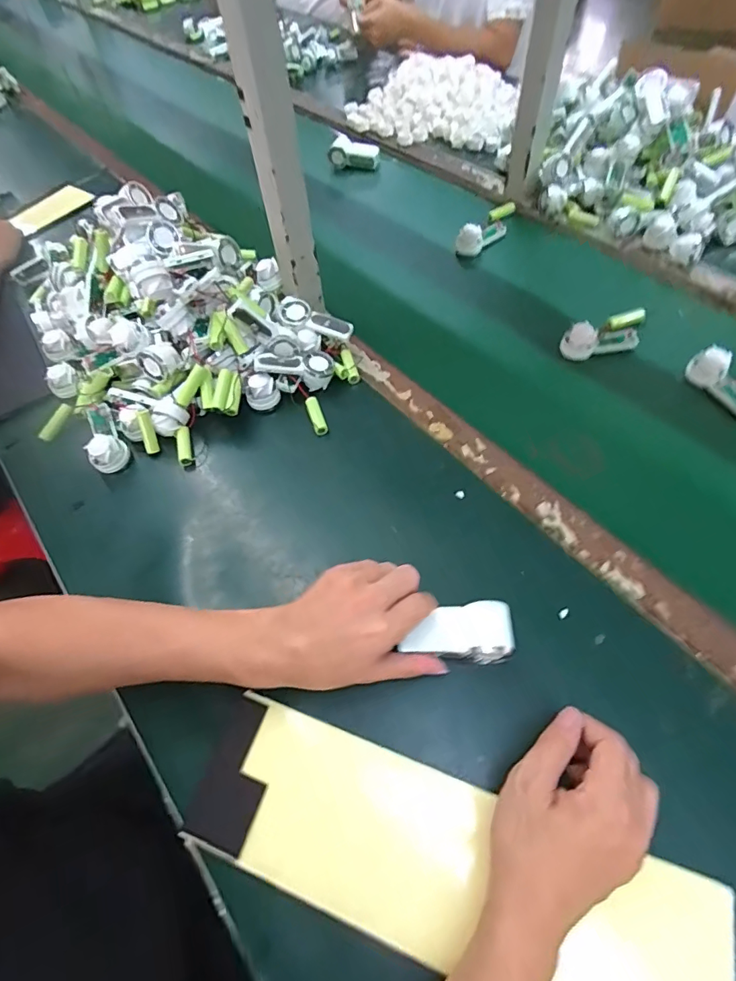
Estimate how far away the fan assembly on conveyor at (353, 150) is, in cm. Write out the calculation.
Edges: (328, 152), (379, 152)
Real size ≈ 9.9 cm
Size in pixels = 379 − 328 = 51 px
Focal length ≈ 480 px
Depth = focal length × real size ÷ size in pixels = 480 × 9.9 ÷ 51 = 93.2 cm
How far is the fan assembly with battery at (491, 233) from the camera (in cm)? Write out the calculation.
Edges: (455, 251), (516, 209)
Real size ≈ 11.8 cm
Size in pixels = √((516 − 455)² + (251 − 209)²) = 74 px
Depth = focal length × real size ÷ size in pixels = 480 × 11.8 ÷ 74 = 76.5 cm
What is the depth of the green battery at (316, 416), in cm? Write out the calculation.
Edges: (308, 396), (323, 436)
Real size ≈ 5.0 cm
Size in pixels = √((323 − 308)² + (436 − 396)²) = 43 px
Depth = focal length × real size ÷ size in pixels = 480 × 5.0 ÷ 43 = 55.8 cm
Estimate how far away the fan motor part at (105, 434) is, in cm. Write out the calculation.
Edges: (87, 408), (120, 472)
Real size ≈ 8.5 cm
Size in pixels = √((120 − 87)² + (472 − 408)²) = 72 px
Depth = focal length × real size ÷ size in pixels = 480 × 8.5 ÷ 72 = 56.7 cm
